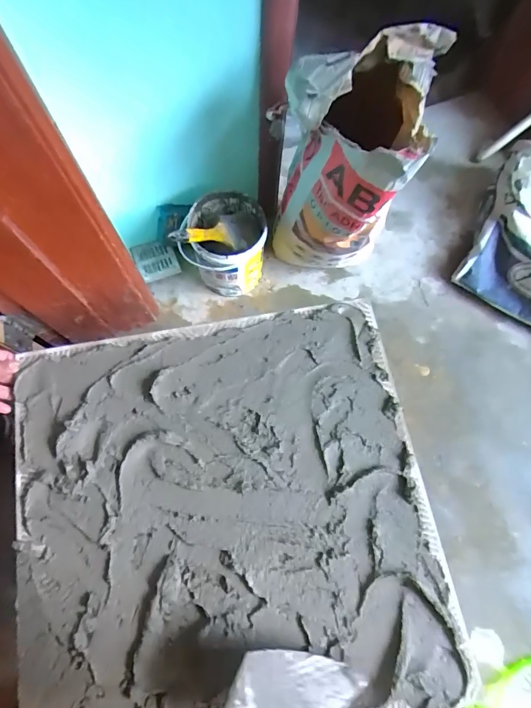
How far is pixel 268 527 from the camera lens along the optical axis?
57.2cm

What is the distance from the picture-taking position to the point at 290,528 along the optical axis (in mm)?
571

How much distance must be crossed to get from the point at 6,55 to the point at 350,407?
59.5 cm

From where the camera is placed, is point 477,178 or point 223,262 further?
point 477,178

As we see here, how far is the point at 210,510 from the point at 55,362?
1.127ft

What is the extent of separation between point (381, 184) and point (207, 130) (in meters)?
0.418

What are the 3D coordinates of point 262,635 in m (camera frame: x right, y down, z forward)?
(-0.004, 0.377, 0.524)

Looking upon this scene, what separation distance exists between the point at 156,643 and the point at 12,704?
1.890 ft

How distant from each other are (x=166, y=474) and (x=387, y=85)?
65.4 centimetres

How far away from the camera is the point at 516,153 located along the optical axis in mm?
979

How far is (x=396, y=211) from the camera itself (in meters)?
1.063

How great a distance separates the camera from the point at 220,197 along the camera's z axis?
91.8 cm

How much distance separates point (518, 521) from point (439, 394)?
0.312 meters

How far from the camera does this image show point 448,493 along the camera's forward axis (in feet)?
2.899

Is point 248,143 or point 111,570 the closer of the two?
point 111,570

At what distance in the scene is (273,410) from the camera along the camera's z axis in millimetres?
621

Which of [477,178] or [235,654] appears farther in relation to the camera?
[477,178]

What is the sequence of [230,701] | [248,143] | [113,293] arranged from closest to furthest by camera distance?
[230,701]
[113,293]
[248,143]

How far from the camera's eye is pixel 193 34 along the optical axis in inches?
22.38

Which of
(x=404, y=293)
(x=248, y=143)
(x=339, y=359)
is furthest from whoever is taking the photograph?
(x=404, y=293)

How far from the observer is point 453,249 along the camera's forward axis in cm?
104.5

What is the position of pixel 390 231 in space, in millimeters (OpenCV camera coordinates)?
(342, -336, 1070)

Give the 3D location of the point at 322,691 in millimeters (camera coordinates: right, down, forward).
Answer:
(70, 414, 480)
